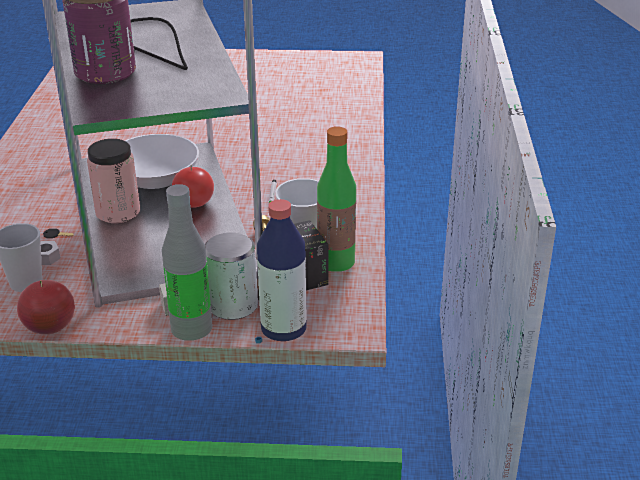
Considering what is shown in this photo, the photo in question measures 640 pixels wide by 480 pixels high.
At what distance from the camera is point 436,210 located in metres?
3.13

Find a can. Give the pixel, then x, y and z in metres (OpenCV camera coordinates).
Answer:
[232, 275], at (-0.124, 0.050, 1.336)

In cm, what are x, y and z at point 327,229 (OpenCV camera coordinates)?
(1.1, -1.6, 144.5)

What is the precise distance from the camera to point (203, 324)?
134.1cm

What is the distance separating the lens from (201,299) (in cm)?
131.7

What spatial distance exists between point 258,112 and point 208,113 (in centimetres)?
66.9

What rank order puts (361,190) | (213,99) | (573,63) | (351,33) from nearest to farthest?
1. (213,99)
2. (361,190)
3. (573,63)
4. (351,33)

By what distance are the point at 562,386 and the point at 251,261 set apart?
4.377ft

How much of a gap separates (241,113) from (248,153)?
1.646 ft

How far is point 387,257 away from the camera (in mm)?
2901

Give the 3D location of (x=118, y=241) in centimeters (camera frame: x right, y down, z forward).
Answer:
(-32.6, 0.2, 153.2)

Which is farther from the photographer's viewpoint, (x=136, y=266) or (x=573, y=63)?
(x=573, y=63)

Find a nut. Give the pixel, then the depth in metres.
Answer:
(49, 252), 1.497 metres

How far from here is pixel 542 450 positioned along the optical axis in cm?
223.3

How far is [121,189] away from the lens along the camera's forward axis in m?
1.54

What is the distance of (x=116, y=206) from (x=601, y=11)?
371.5 centimetres

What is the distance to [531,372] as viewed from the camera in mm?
1318

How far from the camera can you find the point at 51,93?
2.04 metres

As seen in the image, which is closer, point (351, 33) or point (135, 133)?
point (135, 133)
